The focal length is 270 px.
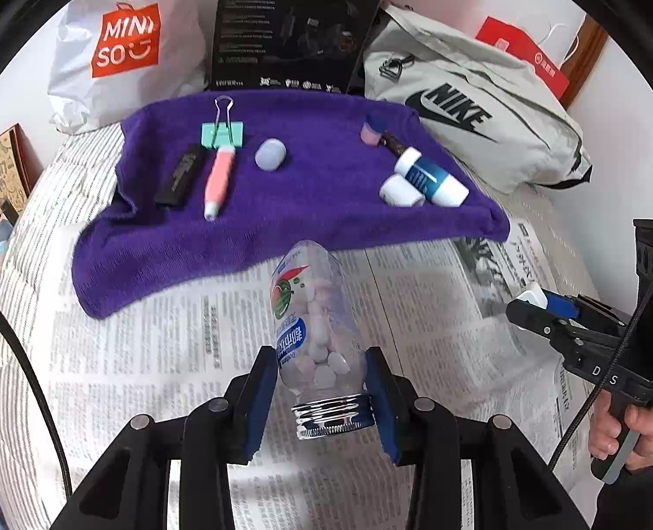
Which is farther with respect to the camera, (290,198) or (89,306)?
(290,198)

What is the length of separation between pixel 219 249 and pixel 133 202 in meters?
0.076

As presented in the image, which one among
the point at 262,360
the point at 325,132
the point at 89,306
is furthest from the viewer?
the point at 325,132

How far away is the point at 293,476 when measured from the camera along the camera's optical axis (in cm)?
10.9

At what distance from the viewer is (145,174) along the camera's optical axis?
180mm

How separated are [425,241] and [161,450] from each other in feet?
0.790

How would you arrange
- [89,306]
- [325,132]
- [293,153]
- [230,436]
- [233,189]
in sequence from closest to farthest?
[230,436] < [89,306] < [233,189] < [293,153] < [325,132]

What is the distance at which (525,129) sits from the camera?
10.37 inches

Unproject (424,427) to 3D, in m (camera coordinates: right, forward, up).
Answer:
(0.029, 0.065, -0.047)

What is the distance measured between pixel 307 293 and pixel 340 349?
25 mm

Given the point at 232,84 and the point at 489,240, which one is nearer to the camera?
the point at 489,240

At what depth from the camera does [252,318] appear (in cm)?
16.1

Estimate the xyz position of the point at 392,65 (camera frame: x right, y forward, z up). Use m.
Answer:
(0.101, 0.316, 0.305)

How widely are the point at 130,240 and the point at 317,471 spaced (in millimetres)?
169

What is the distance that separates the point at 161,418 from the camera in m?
0.111

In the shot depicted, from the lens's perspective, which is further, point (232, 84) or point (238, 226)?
point (232, 84)

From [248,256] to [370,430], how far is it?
13.3 centimetres

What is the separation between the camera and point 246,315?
16.1 centimetres

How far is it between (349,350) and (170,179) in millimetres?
195

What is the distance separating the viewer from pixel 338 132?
29.4 centimetres

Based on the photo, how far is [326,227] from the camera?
0.579 feet

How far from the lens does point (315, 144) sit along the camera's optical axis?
0.269m

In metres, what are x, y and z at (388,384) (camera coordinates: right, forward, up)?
(0.022, 0.086, -0.041)
